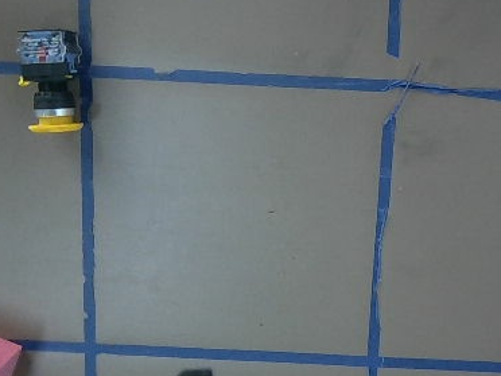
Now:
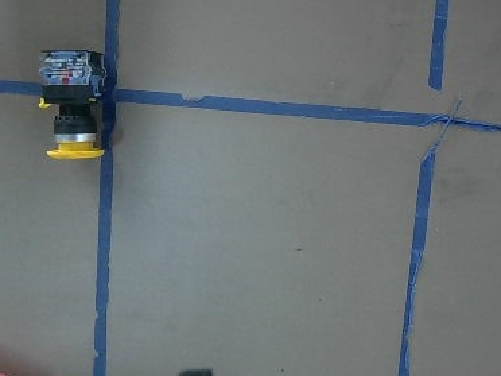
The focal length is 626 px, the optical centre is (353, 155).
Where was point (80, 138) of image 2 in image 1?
[59, 112]
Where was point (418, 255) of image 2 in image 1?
[383, 213]
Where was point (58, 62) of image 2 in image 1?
[34, 42]
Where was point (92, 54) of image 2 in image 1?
[66, 33]
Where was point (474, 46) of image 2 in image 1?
[429, 14]
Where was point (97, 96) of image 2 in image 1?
[73, 73]
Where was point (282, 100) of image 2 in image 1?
[249, 71]
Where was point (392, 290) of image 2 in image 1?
[360, 247]
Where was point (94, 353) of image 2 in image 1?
[84, 315]
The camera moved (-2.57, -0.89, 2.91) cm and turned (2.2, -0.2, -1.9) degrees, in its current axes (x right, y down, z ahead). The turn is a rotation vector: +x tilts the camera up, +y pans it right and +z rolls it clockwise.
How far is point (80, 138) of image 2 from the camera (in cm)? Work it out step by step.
Same point in image 1: (59, 112)
Lens distortion: small
Corrected for the turn = (59, 112) rotated by (-2.2, 0.2, 1.9) degrees = (63, 127)
Disparity in x = 63 - 80 = -17 px
Pixels from centre = 63 - 353 = -290 px
Depth = (focal length × move right - pixels from centre × move ahead) / disparity = (626 × (-2.57) - (-290) × 2.91) / (-17) = (-1608.82 - (-843.9)) / (-17) = -764.92 / (-17) = 45.0 cm
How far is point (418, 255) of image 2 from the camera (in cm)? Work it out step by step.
Same point in image 1: (383, 213)
Lens distortion: small
Corrected for the turn = (383, 213) rotated by (-2.2, 0.2, 1.9) degrees = (383, 238)
Disparity in x = 383 - 418 = -35 px
Pixels from centre = 383 - 353 = 30 px
Depth = (focal length × move right - pixels from centre × move ahead) / disparity = (626 × (-2.57) - 30 × 2.91) / (-35) = (-1608.82 - 87.3) / (-35) = -1696.12 / (-35) = 48.5 cm
